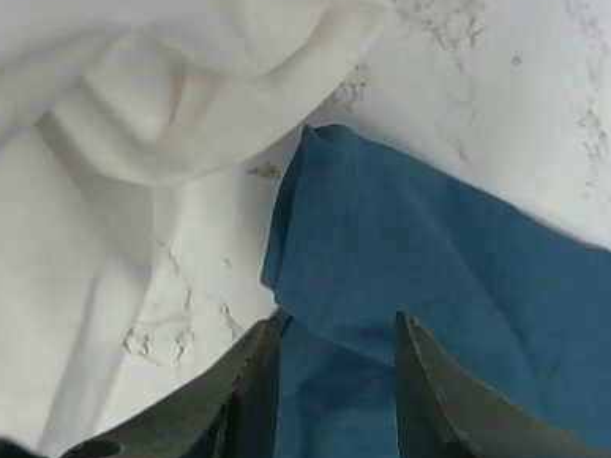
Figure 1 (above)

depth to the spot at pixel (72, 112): 15.8 cm.
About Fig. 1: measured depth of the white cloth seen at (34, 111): 13.1 cm.
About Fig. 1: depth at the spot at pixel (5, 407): 15.9 cm.
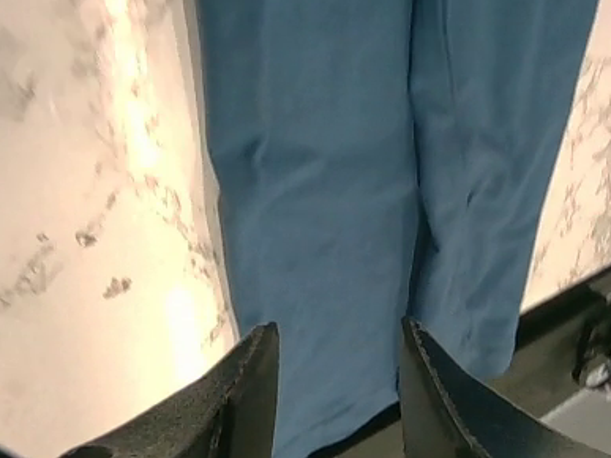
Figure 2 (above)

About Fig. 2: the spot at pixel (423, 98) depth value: 26.8 cm.
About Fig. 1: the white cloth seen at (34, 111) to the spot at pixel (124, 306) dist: 7.1 cm.
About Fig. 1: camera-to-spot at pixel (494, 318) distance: 24.6 cm.
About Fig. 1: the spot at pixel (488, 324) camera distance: 24.5 cm.
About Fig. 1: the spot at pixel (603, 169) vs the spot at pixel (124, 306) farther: The spot at pixel (603, 169).
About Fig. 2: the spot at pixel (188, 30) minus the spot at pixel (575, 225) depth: -20.6 cm.
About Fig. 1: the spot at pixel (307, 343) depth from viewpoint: 24.3 cm.
